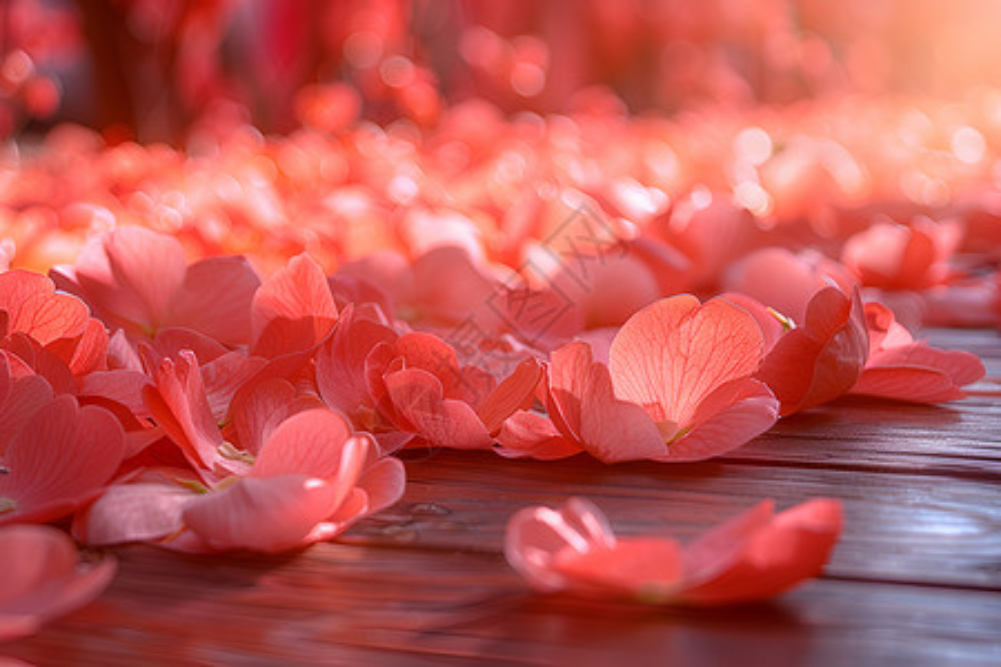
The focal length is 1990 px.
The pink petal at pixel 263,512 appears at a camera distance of 0.338 m.
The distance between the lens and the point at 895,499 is 0.375 m.
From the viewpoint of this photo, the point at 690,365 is 0.396 m away.
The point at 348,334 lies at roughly 0.424 m from the camera.
